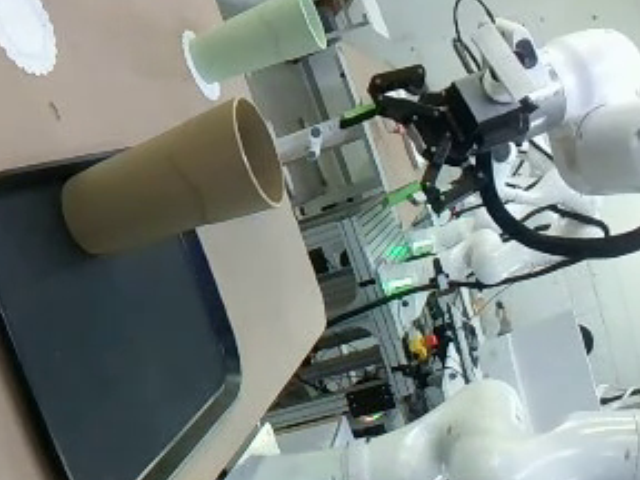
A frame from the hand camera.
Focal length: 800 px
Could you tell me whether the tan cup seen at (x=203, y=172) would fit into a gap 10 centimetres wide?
yes
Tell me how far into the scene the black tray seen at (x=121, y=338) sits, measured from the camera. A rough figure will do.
I'd estimate 64 centimetres.
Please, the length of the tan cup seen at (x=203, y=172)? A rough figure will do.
Roughly 17 centimetres.
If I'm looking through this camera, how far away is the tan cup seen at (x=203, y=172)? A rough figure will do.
Its depth is about 55 centimetres.
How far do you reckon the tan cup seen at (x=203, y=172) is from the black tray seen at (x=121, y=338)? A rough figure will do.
17 centimetres or so.
